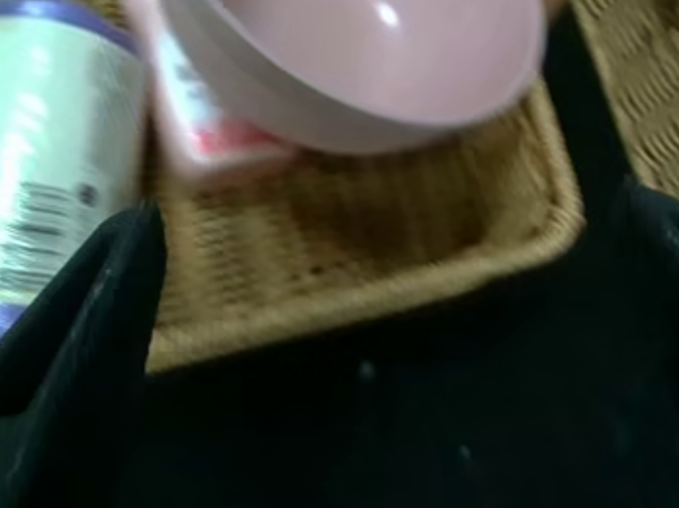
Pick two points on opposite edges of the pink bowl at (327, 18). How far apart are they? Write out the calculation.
Physical size ≈ 13.1 cm
Opposite edges: (169, 18), (544, 18)
Apparent size = 544 - 169 = 375 px
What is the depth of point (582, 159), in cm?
33.6
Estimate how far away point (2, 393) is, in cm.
7.7
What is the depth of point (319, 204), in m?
0.287
